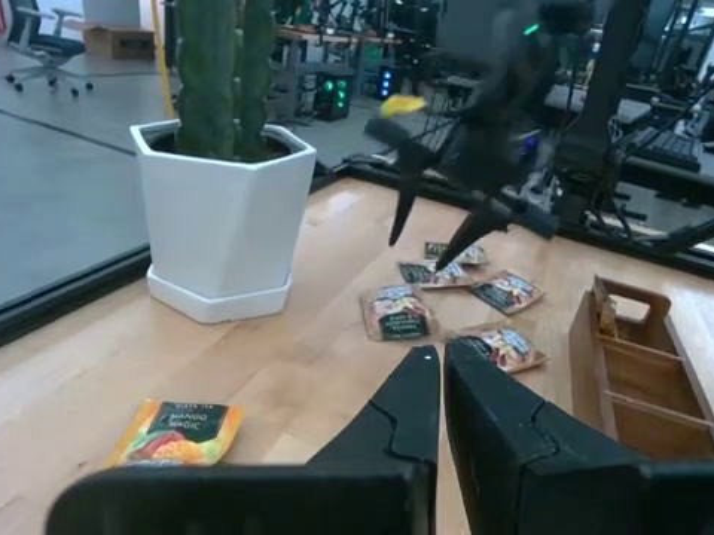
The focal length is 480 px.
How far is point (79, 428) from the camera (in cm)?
28.3
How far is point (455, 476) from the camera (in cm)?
30.0
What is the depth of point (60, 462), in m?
0.262
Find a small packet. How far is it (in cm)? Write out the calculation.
Pixel: (502, 290)
Edge pixels: (486, 278), (527, 305)
Apparent size = sqrt((527 - 486)^2 + (305 - 278)^2) = 49 px
True size: about 5.6 cm
Depth = focal length * true size / apparent size = 480 * 5.6 / 49 = 54.9 cm
